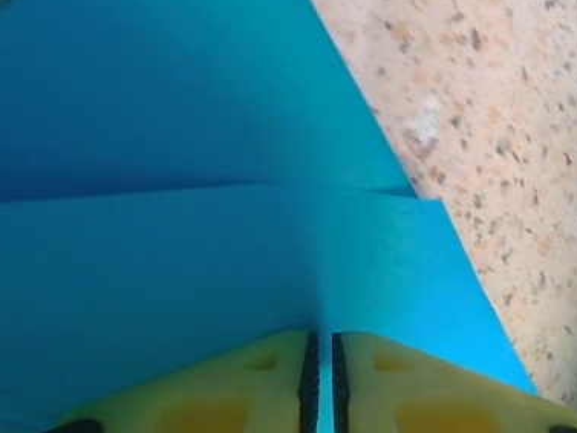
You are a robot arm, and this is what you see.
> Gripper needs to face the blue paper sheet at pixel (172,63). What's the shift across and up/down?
The move is 20 millimetres left and 47 millimetres up.
